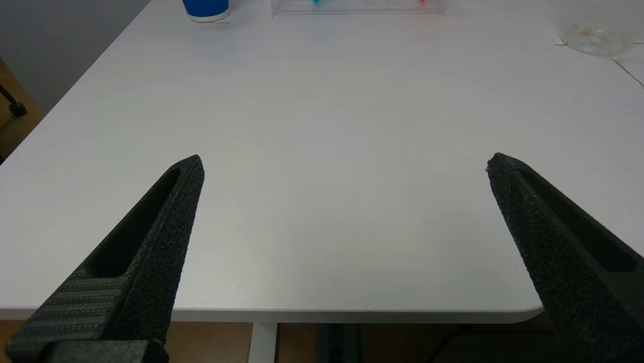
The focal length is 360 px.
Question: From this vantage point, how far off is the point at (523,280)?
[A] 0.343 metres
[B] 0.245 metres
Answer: [B]

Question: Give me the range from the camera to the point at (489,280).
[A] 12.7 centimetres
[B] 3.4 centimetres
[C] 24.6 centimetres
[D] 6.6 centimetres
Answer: [C]

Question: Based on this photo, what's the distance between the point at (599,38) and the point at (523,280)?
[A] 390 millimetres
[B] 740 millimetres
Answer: [A]

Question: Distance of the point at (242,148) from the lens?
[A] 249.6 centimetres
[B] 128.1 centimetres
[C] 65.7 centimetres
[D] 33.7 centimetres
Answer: [D]

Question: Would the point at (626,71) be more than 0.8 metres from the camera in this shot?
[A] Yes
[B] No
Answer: [B]

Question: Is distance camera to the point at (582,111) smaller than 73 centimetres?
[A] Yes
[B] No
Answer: [A]

